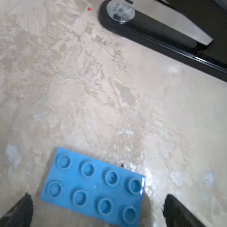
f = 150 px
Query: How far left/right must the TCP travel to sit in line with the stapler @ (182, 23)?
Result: 7.5 cm to the right
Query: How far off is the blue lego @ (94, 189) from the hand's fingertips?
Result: around 0.7 cm
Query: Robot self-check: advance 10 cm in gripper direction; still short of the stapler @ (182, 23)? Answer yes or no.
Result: no
